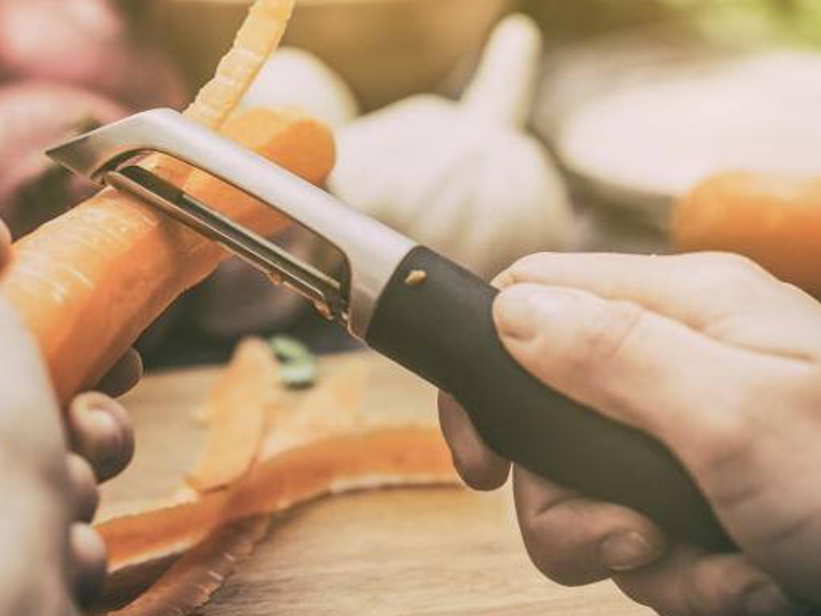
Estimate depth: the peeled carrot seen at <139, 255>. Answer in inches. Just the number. 19.7
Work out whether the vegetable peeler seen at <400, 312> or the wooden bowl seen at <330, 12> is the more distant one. wooden bowl
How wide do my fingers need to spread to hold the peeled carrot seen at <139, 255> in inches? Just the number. 1.2
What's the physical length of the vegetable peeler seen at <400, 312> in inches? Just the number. 6.4
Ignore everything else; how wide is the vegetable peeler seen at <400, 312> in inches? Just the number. 0.9
